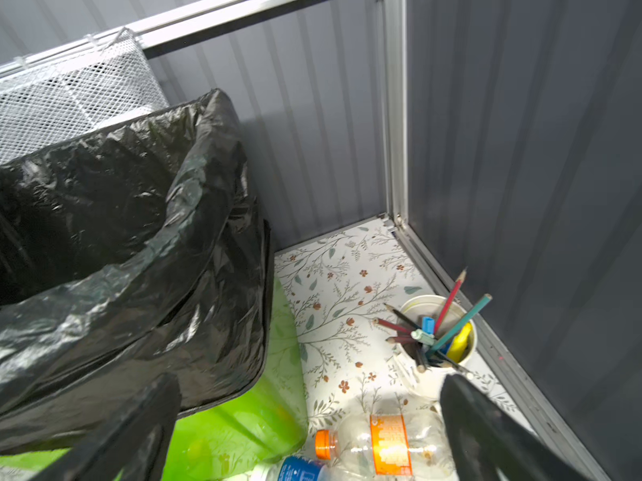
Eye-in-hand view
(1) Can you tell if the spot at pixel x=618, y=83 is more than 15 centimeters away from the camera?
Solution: yes
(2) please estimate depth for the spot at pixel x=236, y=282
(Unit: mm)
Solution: 200 millimeters
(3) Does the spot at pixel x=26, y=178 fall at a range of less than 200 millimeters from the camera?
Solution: no
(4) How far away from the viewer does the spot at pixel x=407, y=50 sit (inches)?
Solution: 17.7 inches
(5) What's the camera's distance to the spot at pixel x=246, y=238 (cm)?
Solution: 23.2 centimeters
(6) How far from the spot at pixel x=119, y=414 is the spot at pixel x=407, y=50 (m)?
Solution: 0.548 meters
